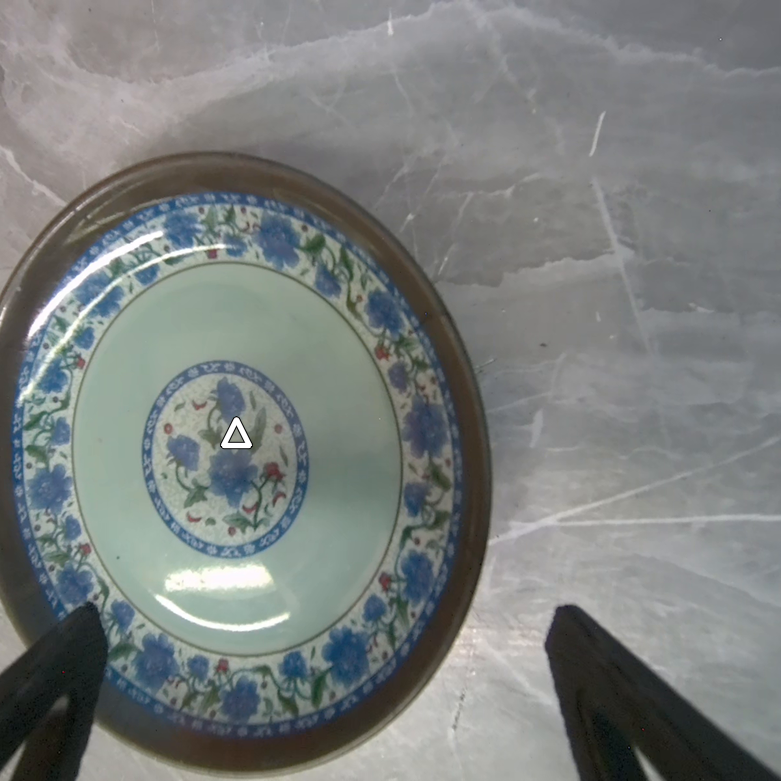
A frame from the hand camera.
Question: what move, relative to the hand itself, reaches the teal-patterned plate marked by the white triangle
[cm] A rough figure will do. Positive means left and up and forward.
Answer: [+3, +2, +5]

